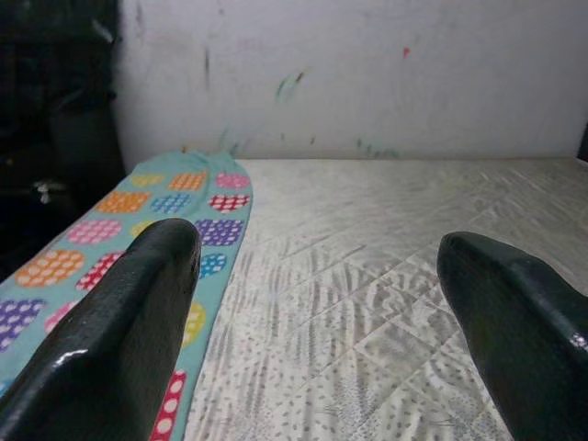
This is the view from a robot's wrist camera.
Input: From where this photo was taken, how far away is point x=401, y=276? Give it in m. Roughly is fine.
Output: roughly 0.79 metres
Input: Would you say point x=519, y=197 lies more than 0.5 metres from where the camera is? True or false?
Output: true
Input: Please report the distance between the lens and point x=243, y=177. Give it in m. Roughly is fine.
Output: roughly 1.30 metres
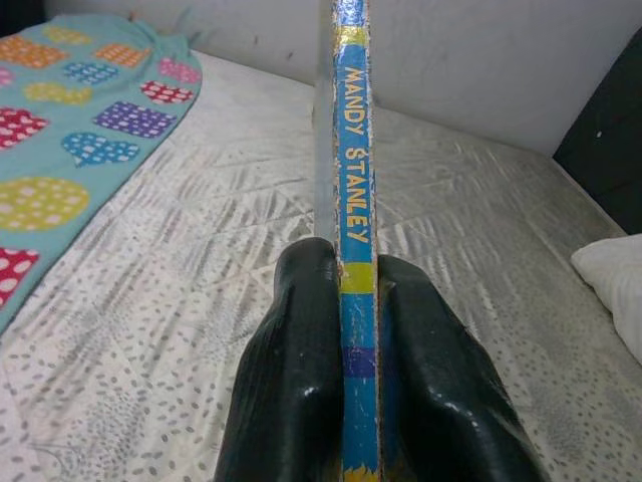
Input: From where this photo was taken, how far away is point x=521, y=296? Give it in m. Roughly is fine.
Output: roughly 0.76 metres
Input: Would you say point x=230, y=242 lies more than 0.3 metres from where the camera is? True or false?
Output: true
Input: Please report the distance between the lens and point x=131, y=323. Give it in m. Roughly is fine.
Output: roughly 0.48 metres
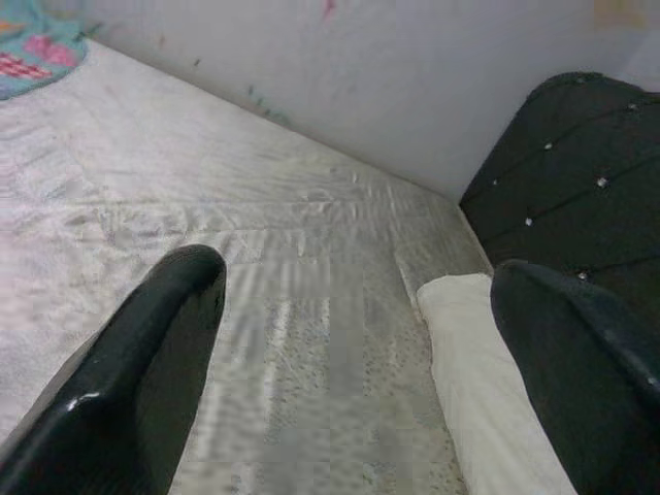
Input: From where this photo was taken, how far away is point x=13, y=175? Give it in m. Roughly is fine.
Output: roughly 0.68 metres
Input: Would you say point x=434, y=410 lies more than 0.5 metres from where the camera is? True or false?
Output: true
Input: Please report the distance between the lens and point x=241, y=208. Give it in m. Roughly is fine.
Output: roughly 0.90 metres
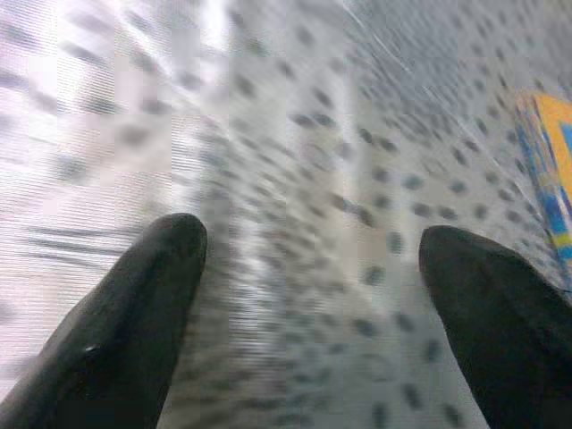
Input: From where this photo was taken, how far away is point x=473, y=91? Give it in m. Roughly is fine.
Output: roughly 0.17 metres
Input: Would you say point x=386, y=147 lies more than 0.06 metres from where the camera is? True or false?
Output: true
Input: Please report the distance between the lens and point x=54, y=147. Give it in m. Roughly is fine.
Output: roughly 0.10 metres
